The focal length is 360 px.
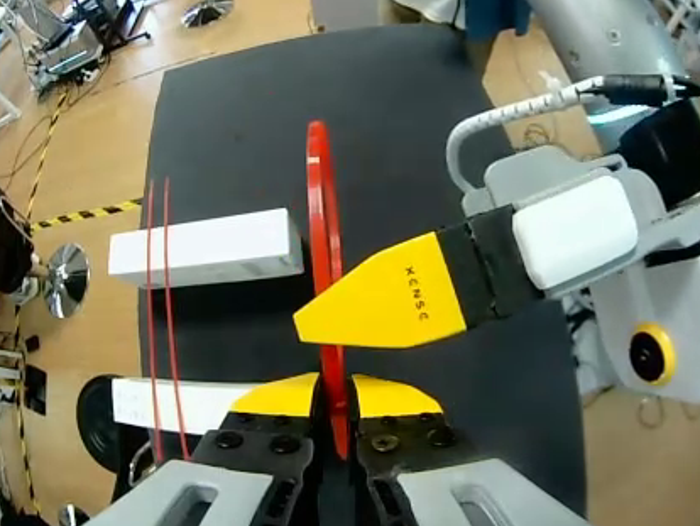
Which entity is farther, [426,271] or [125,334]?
[125,334]

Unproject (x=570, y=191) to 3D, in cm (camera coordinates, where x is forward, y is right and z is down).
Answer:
(7.4, 5.4, -1.6)

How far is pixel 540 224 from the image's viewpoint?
77 mm

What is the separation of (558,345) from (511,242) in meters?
0.521

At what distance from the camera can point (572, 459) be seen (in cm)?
43.6

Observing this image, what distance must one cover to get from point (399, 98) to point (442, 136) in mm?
112

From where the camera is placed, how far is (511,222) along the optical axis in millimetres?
83

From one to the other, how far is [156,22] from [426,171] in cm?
252.5

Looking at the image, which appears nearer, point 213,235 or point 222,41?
point 213,235

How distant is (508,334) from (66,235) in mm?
1964

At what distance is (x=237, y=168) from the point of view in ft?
1.956

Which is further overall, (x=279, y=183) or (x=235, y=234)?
(x=279, y=183)

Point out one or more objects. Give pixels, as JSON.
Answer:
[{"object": "red tape", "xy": [317, 212]}]

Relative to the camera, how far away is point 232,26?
177.7cm

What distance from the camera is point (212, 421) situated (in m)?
0.380

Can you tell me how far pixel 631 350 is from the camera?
0.361 feet

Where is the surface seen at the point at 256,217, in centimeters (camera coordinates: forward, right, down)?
(44.9, -12.1, -5.8)

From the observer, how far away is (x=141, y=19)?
74.89 inches
